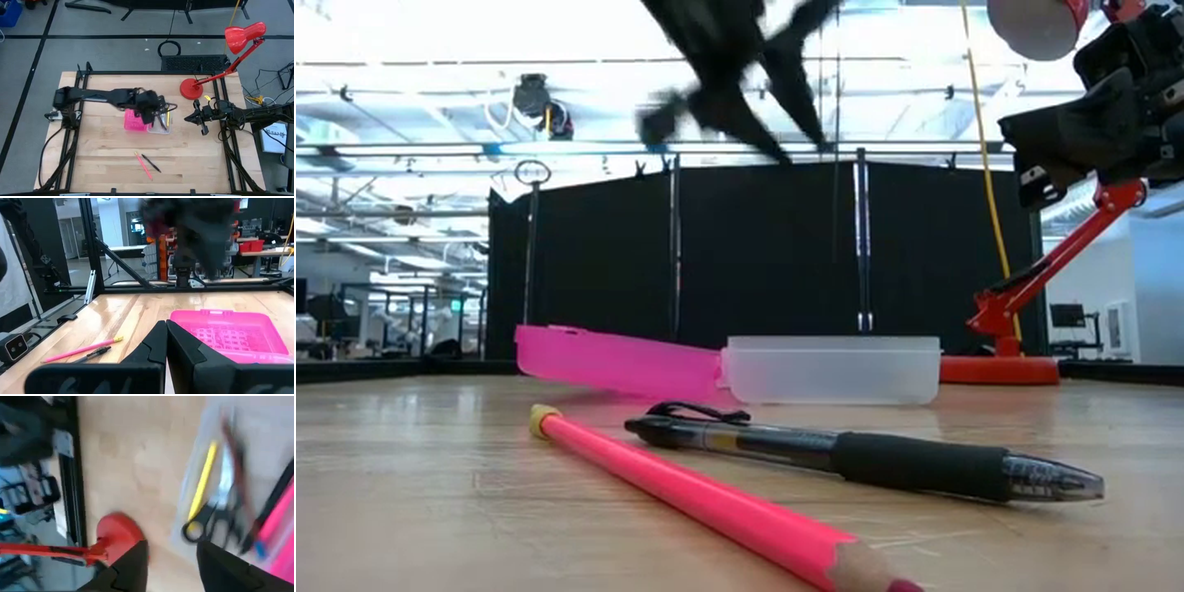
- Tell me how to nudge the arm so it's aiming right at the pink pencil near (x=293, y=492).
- 0.140 m right, then 0.001 m up
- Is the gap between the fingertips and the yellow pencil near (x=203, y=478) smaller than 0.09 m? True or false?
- false
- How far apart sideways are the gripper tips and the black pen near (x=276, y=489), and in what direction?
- 0.128 m right
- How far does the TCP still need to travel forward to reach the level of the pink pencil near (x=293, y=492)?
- approx. 0.111 m
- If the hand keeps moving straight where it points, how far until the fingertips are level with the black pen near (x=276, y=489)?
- approx. 0.122 m
